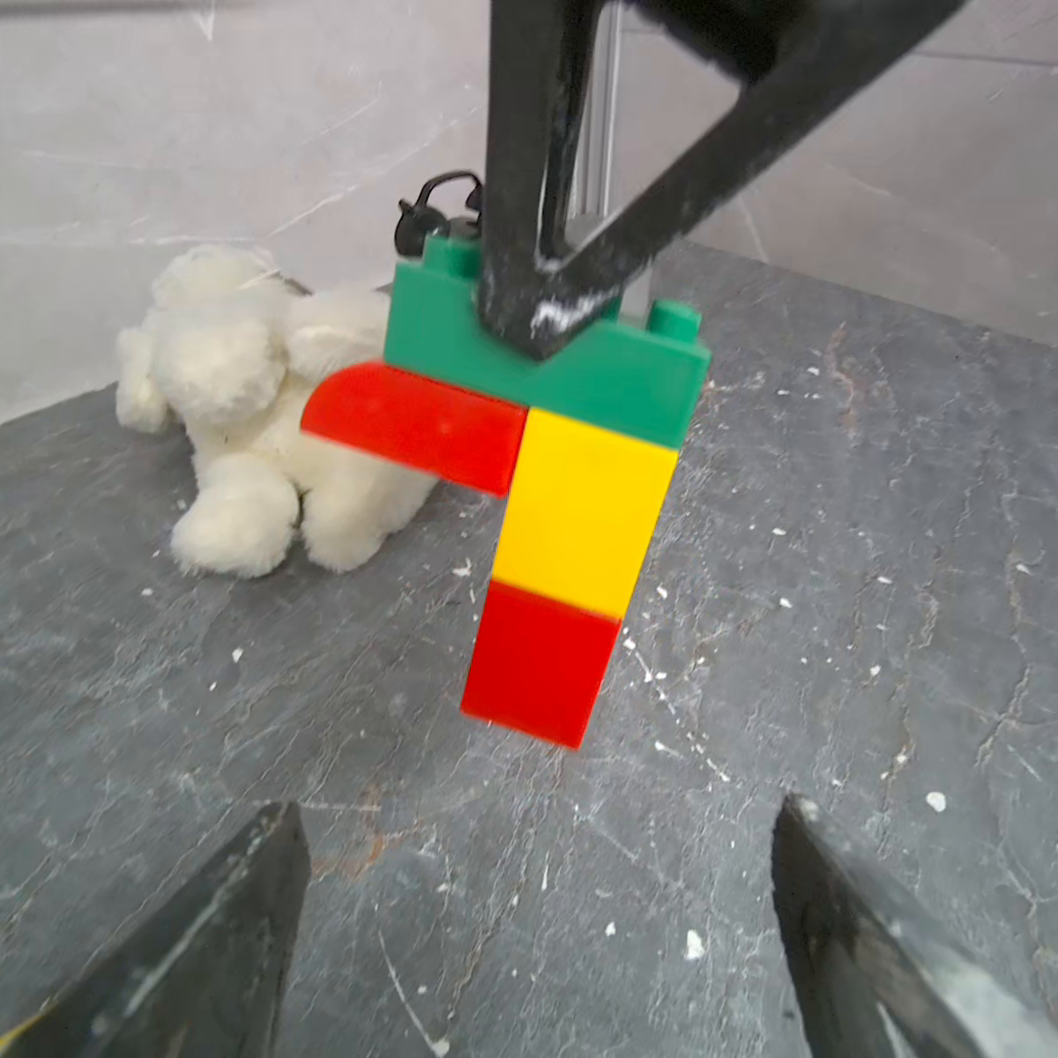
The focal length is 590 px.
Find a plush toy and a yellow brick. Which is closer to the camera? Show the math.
Plush toy: at (234, 346), depth: about 24.6 cm
Yellow brick: at (593, 479), depth: about 12.5 cm
Comparison: 12.5 < 24.6
Closer: yellow brick
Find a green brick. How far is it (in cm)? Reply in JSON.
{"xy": [622, 380], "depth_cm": 11.8}
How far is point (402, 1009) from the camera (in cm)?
18.3
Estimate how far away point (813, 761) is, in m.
0.24
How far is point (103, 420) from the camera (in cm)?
41.5
